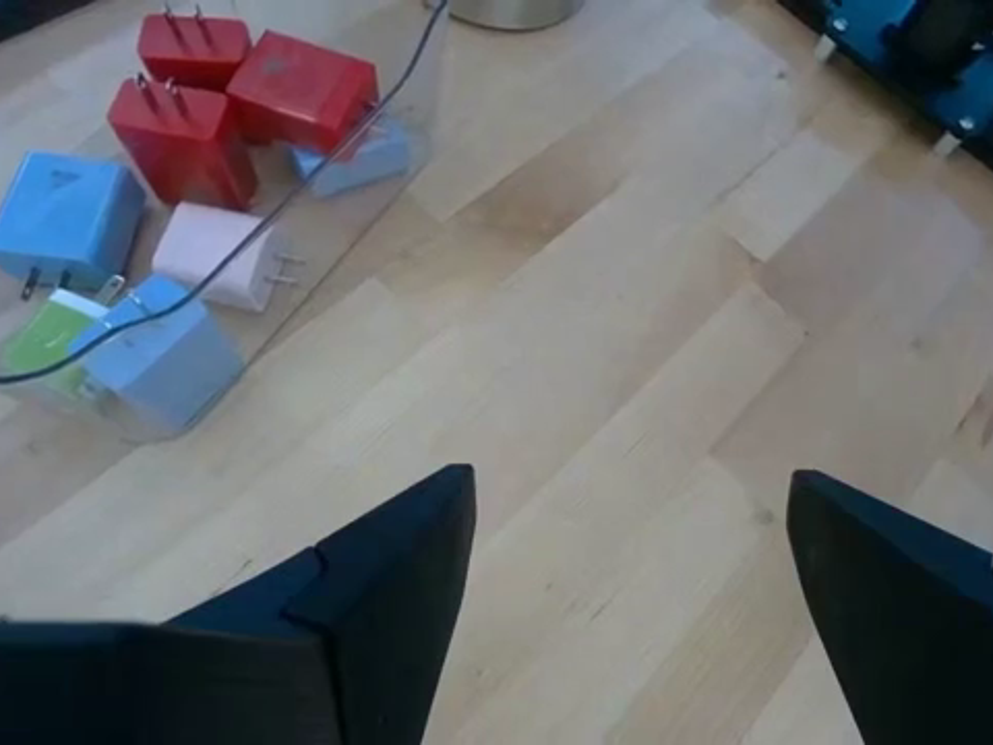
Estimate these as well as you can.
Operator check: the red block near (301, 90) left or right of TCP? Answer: left
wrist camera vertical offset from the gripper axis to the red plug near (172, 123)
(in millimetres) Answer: up by 62 millimeters
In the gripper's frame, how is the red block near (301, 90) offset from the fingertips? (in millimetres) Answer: left by 137 millimeters, then up by 76 millimeters, then forward by 245 millimeters
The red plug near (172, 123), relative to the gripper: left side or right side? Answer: left
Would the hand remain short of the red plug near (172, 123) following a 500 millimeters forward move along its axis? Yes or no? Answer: no
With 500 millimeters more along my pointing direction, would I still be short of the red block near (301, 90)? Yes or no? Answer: no
